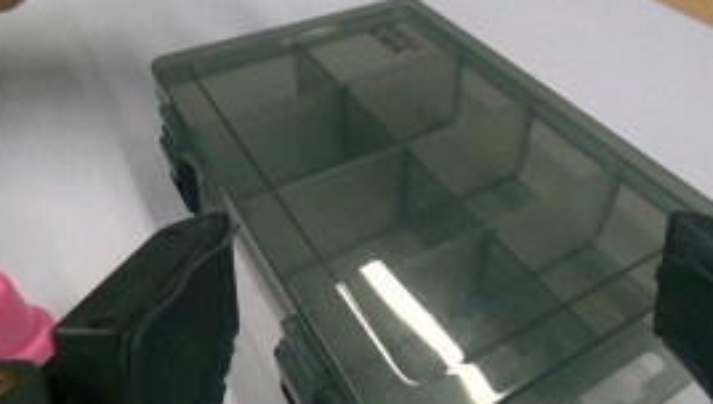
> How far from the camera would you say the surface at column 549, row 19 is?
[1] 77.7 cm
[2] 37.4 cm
2
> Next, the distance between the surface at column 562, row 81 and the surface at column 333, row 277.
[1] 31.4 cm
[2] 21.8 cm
2
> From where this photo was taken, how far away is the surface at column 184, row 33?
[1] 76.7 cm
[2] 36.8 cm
2
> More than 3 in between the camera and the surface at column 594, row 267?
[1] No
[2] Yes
2
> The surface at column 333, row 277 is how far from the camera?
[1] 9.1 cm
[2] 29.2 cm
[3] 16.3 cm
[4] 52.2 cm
3
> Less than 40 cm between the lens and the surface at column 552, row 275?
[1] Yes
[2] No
1
